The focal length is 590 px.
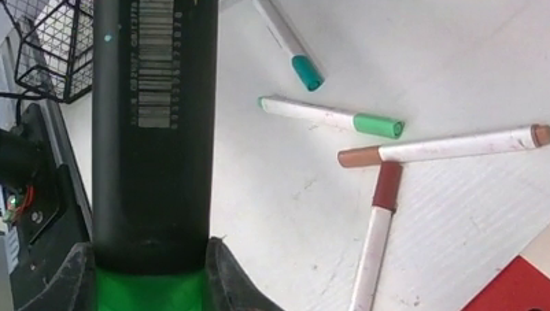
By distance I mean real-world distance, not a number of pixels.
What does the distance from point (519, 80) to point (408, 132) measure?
6.7cm

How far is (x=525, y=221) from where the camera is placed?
0.338m

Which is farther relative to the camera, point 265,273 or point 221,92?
point 221,92

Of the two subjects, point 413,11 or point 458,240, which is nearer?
point 458,240

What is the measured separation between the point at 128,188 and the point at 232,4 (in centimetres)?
45.0

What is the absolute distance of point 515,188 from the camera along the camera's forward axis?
0.347m

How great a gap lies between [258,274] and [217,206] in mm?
73

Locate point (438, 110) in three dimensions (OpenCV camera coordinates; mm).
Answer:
(97, -27, 391)

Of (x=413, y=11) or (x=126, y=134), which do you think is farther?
(x=413, y=11)

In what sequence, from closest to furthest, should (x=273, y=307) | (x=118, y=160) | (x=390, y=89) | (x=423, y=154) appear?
(x=273, y=307), (x=118, y=160), (x=423, y=154), (x=390, y=89)

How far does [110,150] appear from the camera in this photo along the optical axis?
0.393ft

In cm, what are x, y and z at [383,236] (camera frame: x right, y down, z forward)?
(6.4, 5.0, 37.7)

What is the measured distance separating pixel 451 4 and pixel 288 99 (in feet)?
0.411

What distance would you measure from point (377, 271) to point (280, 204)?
9.2 cm

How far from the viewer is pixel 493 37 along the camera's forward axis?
387 mm

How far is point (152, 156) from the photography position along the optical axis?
121mm

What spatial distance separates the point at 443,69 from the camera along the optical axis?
40.0cm

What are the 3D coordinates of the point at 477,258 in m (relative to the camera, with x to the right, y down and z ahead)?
(0.107, 0.056, 0.344)

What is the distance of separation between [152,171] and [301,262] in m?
0.297

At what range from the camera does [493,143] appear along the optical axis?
355 millimetres

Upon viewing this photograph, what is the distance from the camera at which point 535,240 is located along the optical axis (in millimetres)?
312

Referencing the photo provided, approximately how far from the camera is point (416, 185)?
38.1 cm

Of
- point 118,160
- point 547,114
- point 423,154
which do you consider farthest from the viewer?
point 423,154
